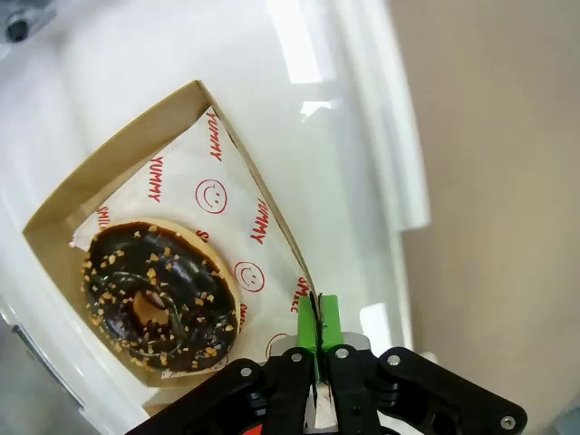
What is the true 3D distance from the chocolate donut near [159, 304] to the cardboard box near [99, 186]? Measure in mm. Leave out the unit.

73

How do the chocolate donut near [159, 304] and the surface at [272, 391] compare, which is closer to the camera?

surface at [272, 391]

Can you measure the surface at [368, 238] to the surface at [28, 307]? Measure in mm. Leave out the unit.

258

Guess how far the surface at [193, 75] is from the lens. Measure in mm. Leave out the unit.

141

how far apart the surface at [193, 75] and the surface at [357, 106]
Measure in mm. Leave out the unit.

79

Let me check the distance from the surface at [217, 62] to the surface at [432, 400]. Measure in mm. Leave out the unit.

158

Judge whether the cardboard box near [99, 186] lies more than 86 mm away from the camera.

yes

